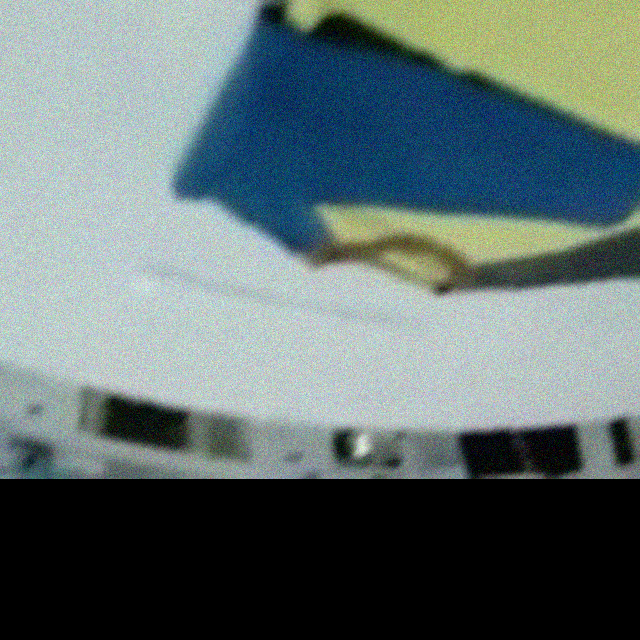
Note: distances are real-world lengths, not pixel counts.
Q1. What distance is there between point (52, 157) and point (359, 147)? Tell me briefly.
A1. Estimated: 8.1in.

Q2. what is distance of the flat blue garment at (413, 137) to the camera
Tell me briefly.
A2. Close to 10.5in.

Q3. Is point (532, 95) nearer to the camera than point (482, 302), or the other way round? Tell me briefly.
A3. Point (532, 95) is closer to the camera.

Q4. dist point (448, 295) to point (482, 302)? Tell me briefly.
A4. It's about 2.4in.

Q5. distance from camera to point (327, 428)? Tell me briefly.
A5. 94.5in.

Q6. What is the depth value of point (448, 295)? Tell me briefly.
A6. Somewhere near 17.6in.

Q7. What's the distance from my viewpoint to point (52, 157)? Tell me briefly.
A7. The camera is 12.3in from point (52, 157).

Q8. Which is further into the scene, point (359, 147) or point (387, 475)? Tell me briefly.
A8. Point (387, 475) is the farther one.

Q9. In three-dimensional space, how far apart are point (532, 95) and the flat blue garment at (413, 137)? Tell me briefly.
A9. Close to 2.6in.

